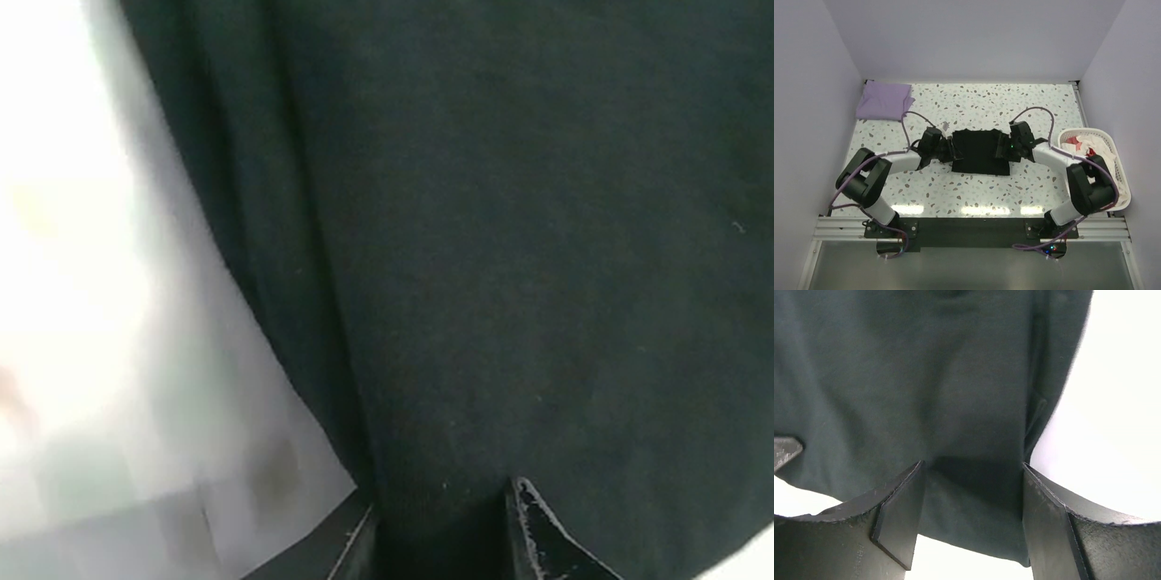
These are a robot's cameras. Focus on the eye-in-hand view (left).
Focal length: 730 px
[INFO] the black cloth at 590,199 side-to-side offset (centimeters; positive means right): 3.1
